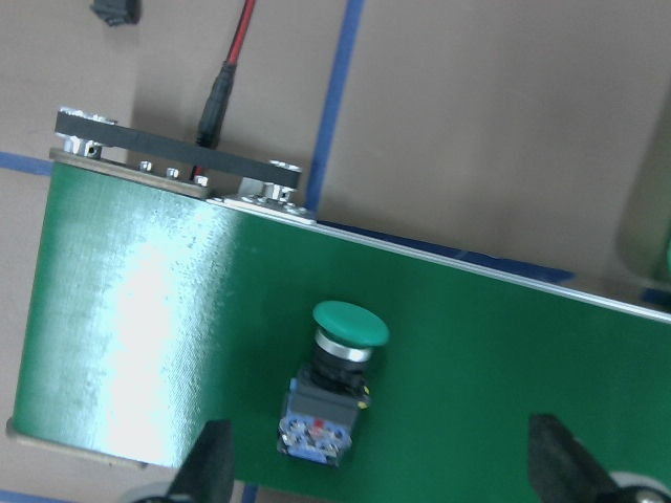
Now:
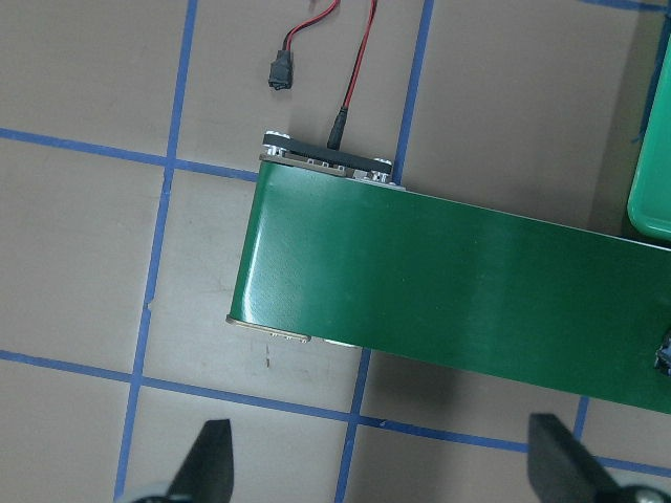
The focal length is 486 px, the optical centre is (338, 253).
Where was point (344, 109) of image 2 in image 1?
[229, 67]
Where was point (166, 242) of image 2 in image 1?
out of view
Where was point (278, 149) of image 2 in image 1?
[84, 142]
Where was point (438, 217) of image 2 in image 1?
[372, 276]
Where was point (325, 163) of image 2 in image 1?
[172, 172]
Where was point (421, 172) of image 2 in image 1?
[356, 180]
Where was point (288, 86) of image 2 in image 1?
[132, 19]
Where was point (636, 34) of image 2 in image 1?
out of view
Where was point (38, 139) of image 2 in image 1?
out of view
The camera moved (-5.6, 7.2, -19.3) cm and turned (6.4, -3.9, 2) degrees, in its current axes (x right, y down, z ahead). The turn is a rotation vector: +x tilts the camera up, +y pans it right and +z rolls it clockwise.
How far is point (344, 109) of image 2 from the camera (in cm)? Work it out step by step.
In image 1: (229, 67)
Lens distortion: small
Without the rotation = (229, 67) rotated by (-6.4, 3.9, -2) degrees = (261, 132)
Disparity in x = 261 − 344 = -83 px
Pixels from centre = 261 − 338 = -77 px
Depth = (focal length × move right − pixels from centre × move ahead) / disparity = (486 × (-5.6) − (-77) × (-19.3)) / (-83) = (-2721.6 − 1486.1) / (-83) = -4207.7 / (-83) = 50.7 cm
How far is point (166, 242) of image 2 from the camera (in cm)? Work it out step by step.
In image 1: out of view, so can't triangulate
Depth ≈ 51.8 cm
